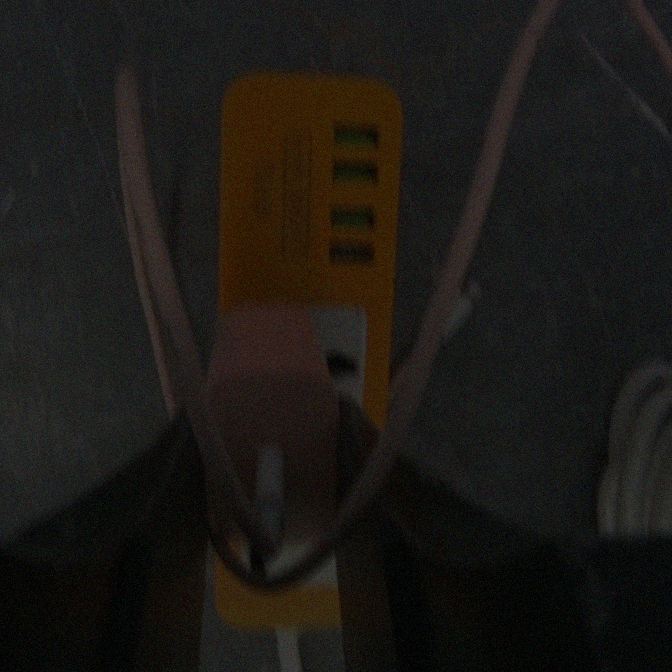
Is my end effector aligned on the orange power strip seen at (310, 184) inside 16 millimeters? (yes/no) no
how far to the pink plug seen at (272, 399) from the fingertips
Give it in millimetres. 27 millimeters
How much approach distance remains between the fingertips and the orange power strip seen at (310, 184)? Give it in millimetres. 51 millimeters
